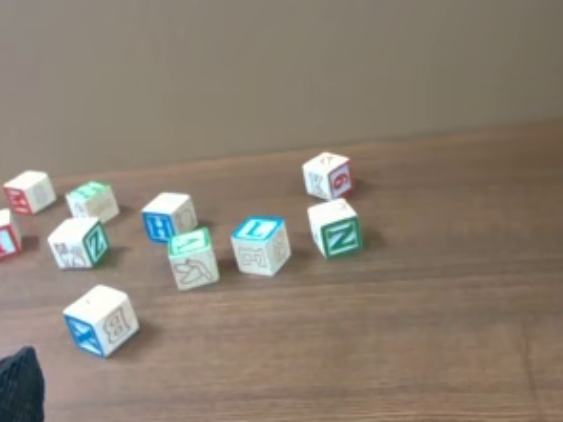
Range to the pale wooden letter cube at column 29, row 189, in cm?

The pale wooden letter cube at column 29, row 189 appears at a camera distance of 59 centimeters.

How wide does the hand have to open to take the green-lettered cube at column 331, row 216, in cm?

For the green-lettered cube at column 331, row 216, the width is 3 centimeters.

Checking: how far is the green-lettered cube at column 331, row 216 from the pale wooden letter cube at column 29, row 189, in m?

Going straight from the green-lettered cube at column 331, row 216 to the pale wooden letter cube at column 29, row 189 covers 0.32 meters.

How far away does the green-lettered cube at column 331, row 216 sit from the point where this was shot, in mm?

The green-lettered cube at column 331, row 216 sits 453 millimeters from the camera.

